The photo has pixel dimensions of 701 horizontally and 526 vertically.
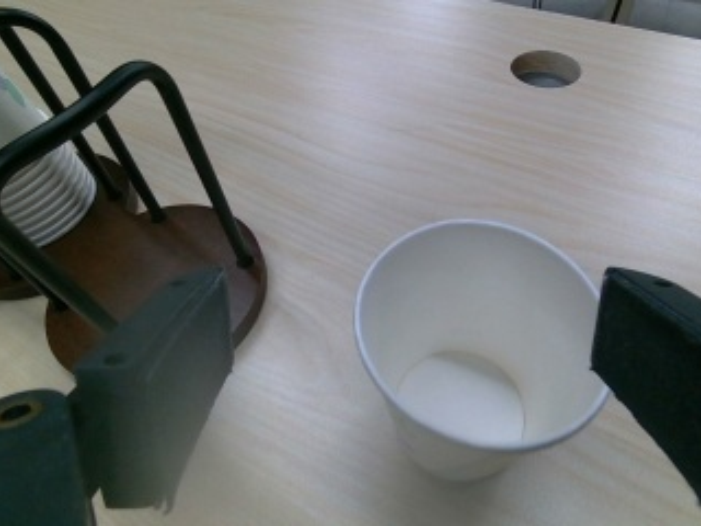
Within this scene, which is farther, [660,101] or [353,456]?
[660,101]

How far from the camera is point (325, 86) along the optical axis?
0.348 metres

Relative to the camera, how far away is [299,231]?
10.44 inches

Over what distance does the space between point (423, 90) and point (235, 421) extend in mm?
249

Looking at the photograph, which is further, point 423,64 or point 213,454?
point 423,64

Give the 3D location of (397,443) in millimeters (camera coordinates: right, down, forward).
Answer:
(19, 72, 190)

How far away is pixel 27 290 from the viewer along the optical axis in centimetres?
25.2

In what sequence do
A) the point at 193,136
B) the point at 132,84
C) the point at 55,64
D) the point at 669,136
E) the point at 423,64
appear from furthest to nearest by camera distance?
1. the point at 55,64
2. the point at 423,64
3. the point at 669,136
4. the point at 193,136
5. the point at 132,84

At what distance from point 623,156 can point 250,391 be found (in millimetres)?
245

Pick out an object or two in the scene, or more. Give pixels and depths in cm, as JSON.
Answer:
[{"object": "loose cup", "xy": [480, 338], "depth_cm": 19.9}]

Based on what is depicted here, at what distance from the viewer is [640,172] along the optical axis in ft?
0.868

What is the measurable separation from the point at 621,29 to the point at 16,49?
0.391 m

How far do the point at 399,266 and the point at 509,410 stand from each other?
3.40 inches

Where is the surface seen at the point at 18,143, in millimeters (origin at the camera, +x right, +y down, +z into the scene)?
(-84, -30, 123)

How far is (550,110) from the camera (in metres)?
0.306

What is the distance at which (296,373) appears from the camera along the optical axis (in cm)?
21.4

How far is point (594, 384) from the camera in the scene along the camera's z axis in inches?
4.32

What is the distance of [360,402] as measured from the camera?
20.2 centimetres
